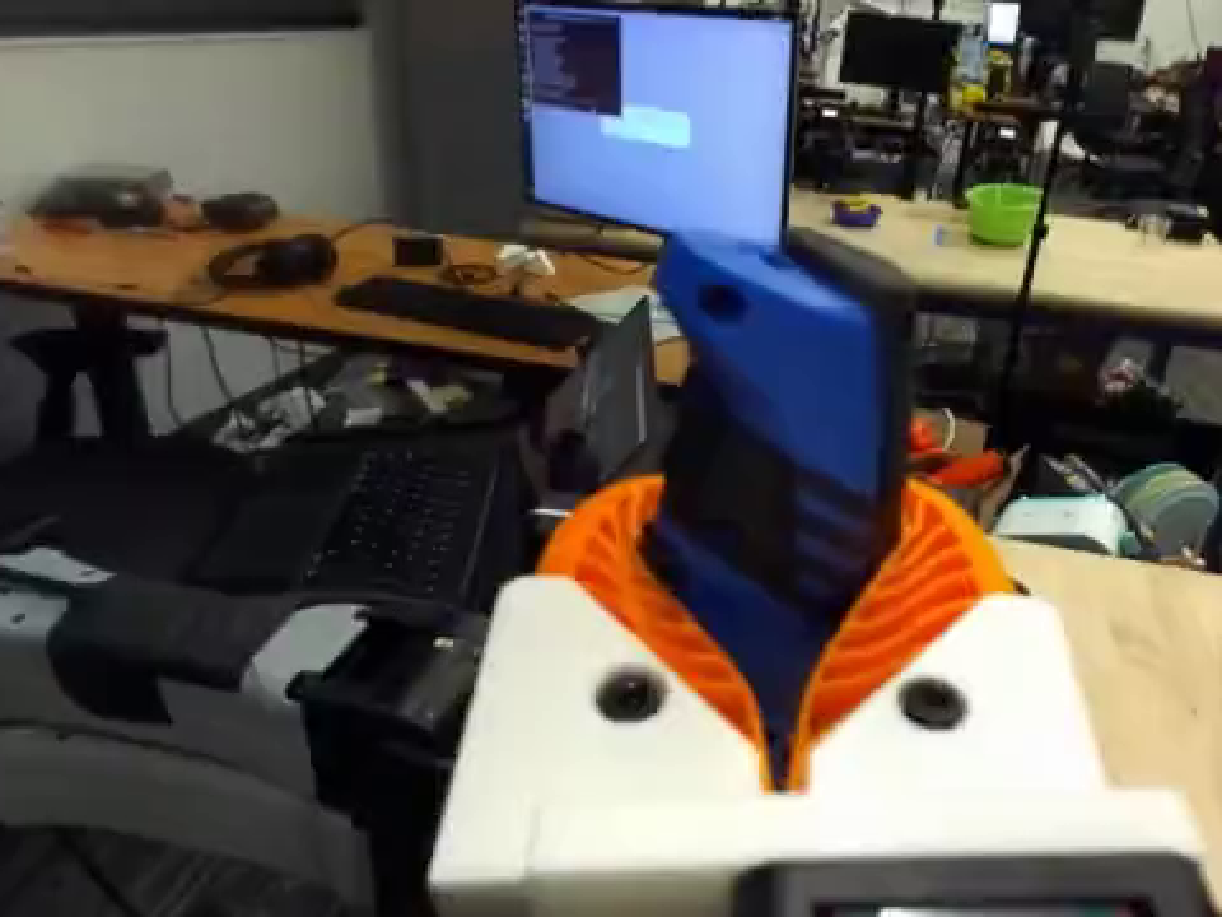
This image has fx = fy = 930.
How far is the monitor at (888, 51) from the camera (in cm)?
522.3
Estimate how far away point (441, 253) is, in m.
2.061
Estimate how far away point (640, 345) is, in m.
0.970
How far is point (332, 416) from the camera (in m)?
3.279
